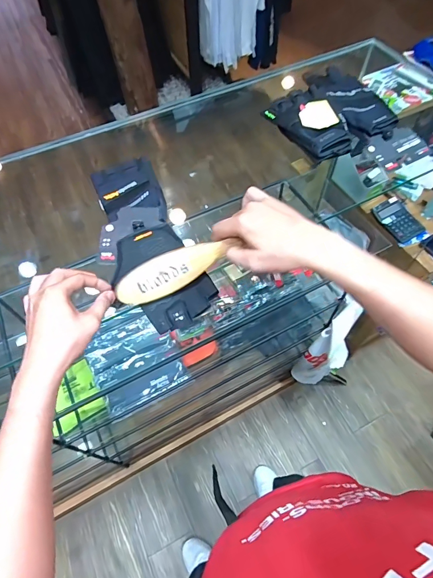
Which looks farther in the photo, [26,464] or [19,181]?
[19,181]

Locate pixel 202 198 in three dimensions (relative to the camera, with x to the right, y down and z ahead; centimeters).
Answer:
(-8.1, -52.5, 203.9)

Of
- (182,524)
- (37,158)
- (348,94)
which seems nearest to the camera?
(348,94)

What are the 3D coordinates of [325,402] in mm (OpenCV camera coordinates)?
(474, 496, 1531)

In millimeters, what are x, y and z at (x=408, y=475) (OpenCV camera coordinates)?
(759, 734, 1385)

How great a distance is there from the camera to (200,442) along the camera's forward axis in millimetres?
1457

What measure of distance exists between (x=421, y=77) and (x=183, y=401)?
1343 mm

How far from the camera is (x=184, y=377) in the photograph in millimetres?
1068

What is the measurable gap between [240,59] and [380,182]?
5.630ft

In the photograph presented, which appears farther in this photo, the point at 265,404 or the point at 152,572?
the point at 265,404

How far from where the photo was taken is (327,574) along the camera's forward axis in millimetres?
263

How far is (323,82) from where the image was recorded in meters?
0.700

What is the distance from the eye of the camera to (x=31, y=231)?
1.967 meters

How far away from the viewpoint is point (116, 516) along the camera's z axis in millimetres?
1336

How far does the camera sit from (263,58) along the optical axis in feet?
7.602

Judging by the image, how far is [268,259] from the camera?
0.403m

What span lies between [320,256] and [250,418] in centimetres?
126.3

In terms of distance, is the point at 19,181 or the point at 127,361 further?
the point at 19,181

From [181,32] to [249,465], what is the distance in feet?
7.993

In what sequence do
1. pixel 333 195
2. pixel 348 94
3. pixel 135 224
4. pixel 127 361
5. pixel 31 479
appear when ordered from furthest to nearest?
pixel 333 195, pixel 127 361, pixel 348 94, pixel 135 224, pixel 31 479

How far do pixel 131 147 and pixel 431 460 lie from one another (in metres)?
2.574

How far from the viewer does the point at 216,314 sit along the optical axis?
1019 mm

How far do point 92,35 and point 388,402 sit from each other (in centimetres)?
260.5
